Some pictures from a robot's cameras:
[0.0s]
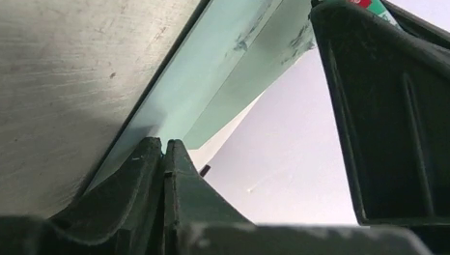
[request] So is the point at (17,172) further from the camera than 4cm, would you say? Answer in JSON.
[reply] {"estimate": true}
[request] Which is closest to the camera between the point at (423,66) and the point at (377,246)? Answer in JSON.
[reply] {"estimate": "point at (377,246)"}
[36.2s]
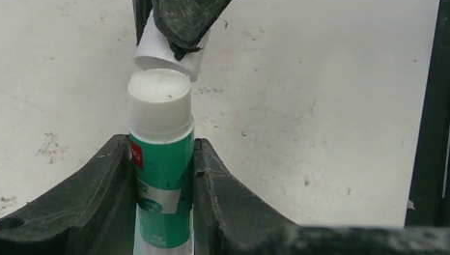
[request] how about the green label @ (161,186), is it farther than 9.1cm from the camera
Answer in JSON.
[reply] {"estimate": true}
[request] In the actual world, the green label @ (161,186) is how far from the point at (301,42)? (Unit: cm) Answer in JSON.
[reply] {"estimate_cm": 46.4}
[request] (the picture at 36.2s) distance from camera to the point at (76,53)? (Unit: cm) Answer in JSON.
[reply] {"estimate_cm": 49.6}
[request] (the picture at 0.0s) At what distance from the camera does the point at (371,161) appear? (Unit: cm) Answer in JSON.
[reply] {"estimate_cm": 15.7}
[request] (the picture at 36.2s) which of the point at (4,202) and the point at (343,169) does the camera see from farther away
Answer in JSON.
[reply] {"estimate": "point at (343,169)"}
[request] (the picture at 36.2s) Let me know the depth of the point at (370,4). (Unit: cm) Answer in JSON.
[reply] {"estimate_cm": 61.9}
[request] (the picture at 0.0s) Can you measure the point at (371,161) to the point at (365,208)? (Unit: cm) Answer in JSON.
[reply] {"estimate_cm": 1.8}
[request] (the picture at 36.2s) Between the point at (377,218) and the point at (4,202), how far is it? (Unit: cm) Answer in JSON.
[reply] {"estimate_cm": 36.1}
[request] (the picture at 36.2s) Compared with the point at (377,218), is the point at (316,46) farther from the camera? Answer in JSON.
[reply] {"estimate": true}
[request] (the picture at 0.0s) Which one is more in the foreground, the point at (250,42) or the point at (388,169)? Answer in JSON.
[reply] {"estimate": "point at (388,169)"}
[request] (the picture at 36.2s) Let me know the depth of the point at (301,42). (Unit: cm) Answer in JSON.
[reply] {"estimate_cm": 55.6}
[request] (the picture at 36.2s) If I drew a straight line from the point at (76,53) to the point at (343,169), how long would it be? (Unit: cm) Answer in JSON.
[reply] {"estimate_cm": 33.6}
